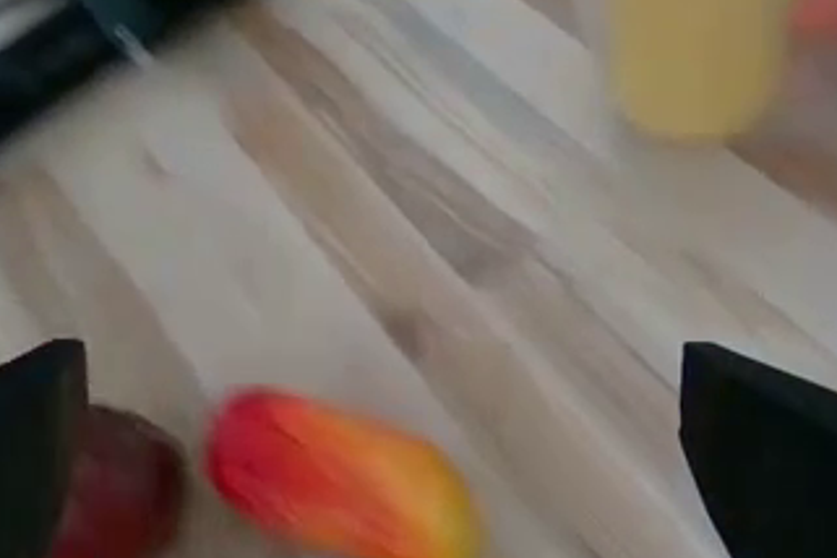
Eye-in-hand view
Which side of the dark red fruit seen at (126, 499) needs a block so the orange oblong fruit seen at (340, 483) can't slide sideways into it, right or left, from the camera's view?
right

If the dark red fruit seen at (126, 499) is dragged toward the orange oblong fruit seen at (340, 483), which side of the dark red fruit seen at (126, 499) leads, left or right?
right

